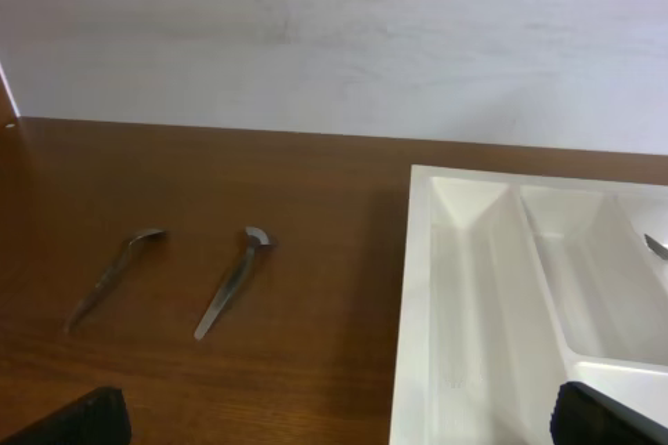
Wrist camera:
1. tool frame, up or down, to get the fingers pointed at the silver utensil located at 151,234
down
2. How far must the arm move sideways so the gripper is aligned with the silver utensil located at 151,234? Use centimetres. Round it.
18 cm left
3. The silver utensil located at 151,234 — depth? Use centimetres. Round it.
42 cm
